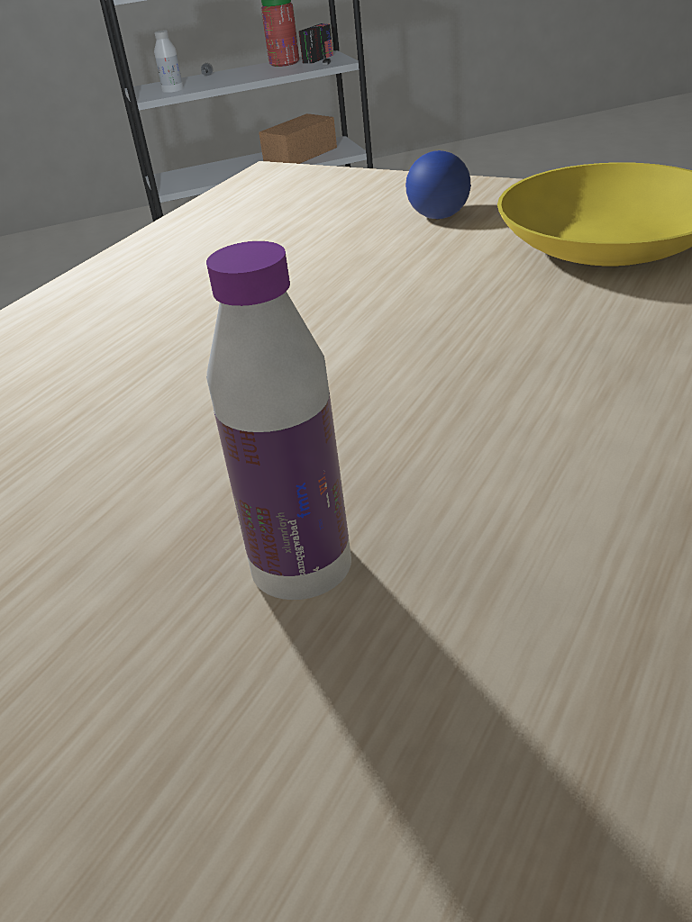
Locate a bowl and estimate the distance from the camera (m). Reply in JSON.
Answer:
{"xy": [603, 212], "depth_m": 0.715}

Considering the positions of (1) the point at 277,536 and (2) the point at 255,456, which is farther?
(1) the point at 277,536

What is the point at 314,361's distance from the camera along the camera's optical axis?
33.9 cm

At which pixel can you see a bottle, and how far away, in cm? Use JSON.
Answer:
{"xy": [276, 426], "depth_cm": 33.8}

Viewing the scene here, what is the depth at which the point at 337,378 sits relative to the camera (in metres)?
0.552

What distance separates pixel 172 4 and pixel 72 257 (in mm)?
991

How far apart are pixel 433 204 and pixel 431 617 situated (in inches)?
17.96

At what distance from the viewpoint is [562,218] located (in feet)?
2.337

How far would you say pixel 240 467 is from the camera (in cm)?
35.6

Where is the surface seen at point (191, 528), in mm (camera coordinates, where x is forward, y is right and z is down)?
(443, -80, 35)

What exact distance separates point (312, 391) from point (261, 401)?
0.021 m

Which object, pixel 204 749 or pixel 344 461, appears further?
pixel 344 461

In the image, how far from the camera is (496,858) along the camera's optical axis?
286 mm

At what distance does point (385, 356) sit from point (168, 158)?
122.58 inches

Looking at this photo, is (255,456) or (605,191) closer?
(255,456)

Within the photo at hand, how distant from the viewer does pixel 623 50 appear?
147.80 inches

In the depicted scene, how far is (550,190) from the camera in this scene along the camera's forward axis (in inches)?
28.38

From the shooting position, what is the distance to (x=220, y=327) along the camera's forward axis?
1.082 feet

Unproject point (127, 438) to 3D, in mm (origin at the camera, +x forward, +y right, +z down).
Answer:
(519, -132, -13)
